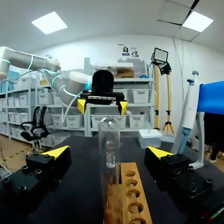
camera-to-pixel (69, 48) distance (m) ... 2.4
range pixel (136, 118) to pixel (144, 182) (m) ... 1.6
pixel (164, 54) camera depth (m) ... 1.5
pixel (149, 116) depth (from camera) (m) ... 2.2
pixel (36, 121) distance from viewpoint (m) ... 1.8
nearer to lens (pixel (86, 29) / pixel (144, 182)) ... pixel (144, 182)
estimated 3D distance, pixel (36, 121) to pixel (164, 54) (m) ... 2.6
